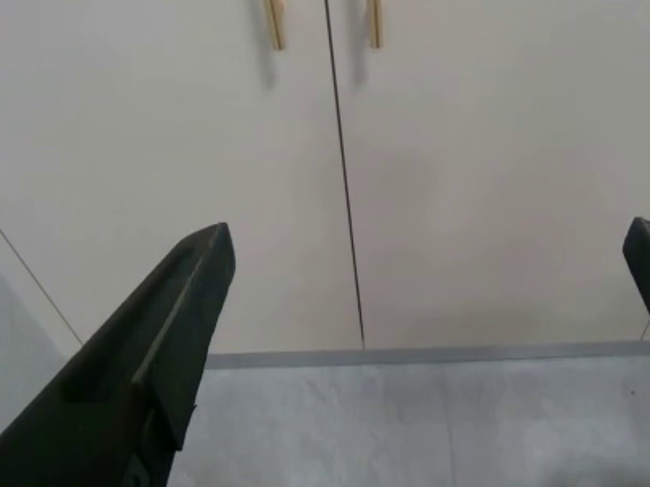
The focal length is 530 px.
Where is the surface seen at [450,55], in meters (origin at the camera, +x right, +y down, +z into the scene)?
(0.106, -0.158, 0.437)

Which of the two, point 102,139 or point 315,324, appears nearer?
point 102,139

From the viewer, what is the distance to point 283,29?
434mm

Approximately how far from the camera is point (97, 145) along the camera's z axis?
1.718ft

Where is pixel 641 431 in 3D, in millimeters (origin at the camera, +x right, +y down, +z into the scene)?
(448, 267, 682)

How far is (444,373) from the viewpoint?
30.60 inches

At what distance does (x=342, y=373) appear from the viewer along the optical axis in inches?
31.46

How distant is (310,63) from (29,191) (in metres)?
0.322

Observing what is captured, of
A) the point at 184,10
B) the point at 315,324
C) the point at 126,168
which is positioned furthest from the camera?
the point at 315,324

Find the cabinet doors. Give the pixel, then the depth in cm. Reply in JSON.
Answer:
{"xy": [525, 128], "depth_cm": 47.6}

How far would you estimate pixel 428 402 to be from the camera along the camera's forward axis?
75.0 centimetres

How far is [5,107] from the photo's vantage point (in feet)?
1.661

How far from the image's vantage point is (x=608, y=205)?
53.0 cm

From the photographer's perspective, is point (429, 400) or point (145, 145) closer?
point (145, 145)

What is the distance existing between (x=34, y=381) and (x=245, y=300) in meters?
0.291

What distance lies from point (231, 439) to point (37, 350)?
0.275m

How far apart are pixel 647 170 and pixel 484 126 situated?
0.598ft

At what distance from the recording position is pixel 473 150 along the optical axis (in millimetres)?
496
